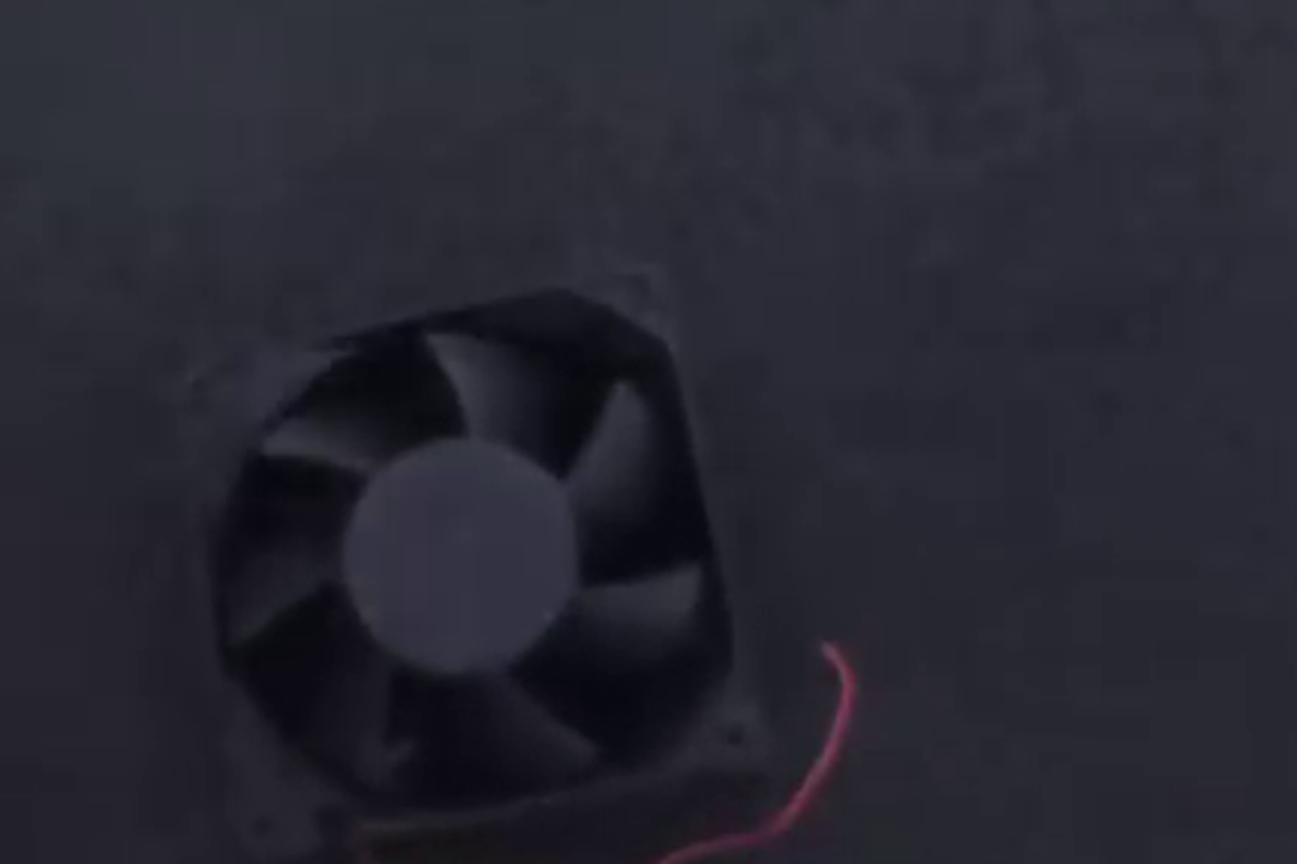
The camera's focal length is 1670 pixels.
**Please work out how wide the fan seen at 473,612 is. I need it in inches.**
Somewhere near 3.6 in.

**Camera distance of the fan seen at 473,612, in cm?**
That's 29.4 cm.

